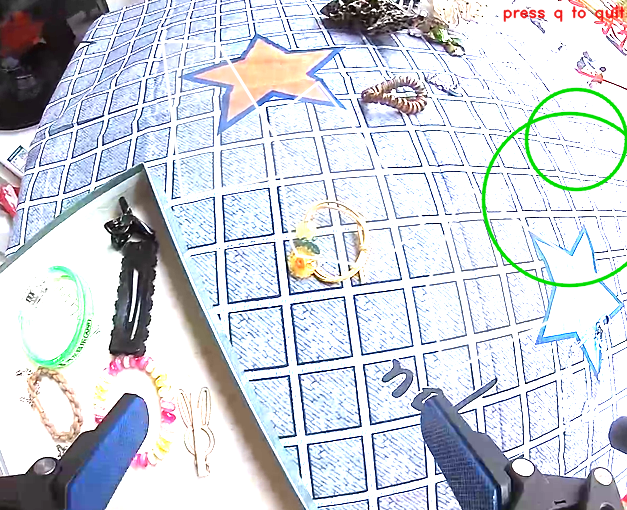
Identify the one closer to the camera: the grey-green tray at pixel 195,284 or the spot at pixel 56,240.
the grey-green tray at pixel 195,284
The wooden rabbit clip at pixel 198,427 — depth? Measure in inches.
approx. 6.6 inches
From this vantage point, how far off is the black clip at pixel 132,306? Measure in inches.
approx. 7.5 inches
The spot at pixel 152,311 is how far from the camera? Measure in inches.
approx. 7.7 inches
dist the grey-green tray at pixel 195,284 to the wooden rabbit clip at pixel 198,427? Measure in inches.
approx. 3.4 inches
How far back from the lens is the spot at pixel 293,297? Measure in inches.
approx. 8.0 inches
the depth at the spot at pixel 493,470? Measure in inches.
approx. 2.3 inches
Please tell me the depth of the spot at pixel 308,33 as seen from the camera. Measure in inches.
approx. 12.3 inches
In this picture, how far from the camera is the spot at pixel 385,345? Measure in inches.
approx. 7.7 inches
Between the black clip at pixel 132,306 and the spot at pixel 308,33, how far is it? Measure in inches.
approx. 13.1 inches
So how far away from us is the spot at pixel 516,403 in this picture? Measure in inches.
approx. 7.1 inches
